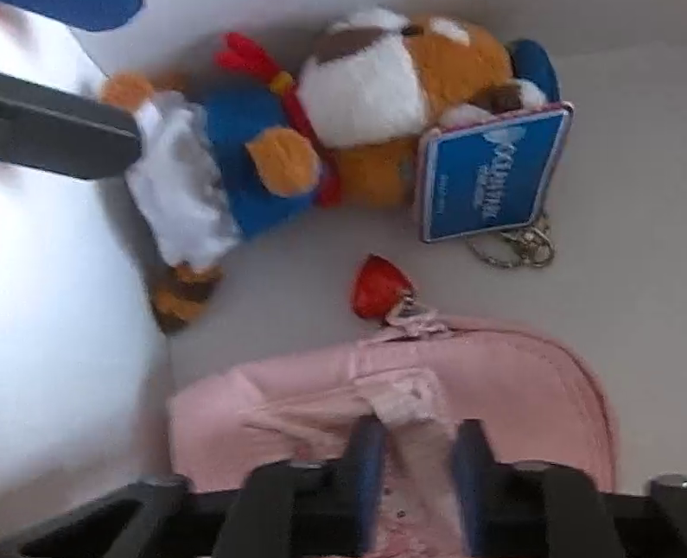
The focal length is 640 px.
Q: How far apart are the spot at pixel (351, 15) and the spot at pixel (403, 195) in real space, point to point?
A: Roughly 5.1 centimetres.
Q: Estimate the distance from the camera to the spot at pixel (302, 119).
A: Roughly 16.5 centimetres.
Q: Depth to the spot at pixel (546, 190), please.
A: Roughly 16.2 centimetres.
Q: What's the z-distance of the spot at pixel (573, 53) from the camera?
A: Roughly 18.3 centimetres.
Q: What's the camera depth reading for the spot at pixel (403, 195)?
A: Roughly 17.3 centimetres.
